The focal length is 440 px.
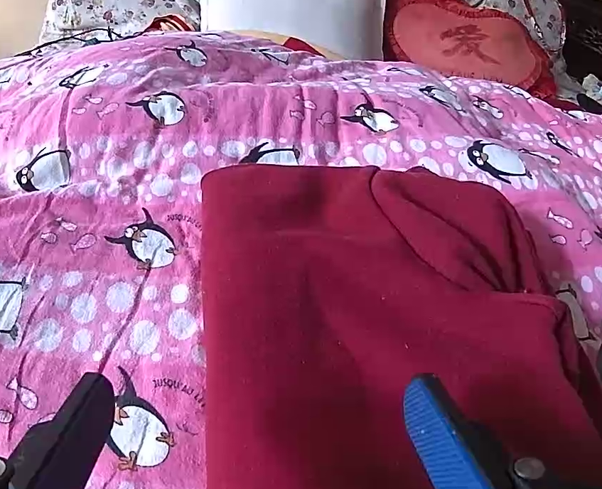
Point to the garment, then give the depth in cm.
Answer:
(356,350), 17.2 cm

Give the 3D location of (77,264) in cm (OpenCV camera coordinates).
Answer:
(-15.2, 1.3, 27.0)

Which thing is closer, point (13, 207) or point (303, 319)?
point (303, 319)

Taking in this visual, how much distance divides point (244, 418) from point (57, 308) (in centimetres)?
16.3

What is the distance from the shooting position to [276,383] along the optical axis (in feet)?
0.522

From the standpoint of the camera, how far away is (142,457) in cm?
18.1

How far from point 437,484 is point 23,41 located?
62.14 inches

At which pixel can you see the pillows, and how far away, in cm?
[292, 1], 78.7 cm

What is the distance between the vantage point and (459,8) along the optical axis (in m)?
0.885

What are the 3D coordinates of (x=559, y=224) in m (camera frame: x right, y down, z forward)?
(0.209, -0.018, 0.309)

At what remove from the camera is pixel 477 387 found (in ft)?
0.485

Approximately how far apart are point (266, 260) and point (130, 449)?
11.5 cm

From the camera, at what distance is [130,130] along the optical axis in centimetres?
33.8

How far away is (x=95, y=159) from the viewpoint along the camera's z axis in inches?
13.03

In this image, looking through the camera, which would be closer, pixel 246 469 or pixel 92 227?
pixel 246 469

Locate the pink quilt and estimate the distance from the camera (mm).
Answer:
[36,221], 284 mm

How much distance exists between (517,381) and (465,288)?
0.173ft

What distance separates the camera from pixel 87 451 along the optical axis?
0.270 feet

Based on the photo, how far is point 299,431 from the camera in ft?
0.471

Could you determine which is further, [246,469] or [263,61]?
[263,61]
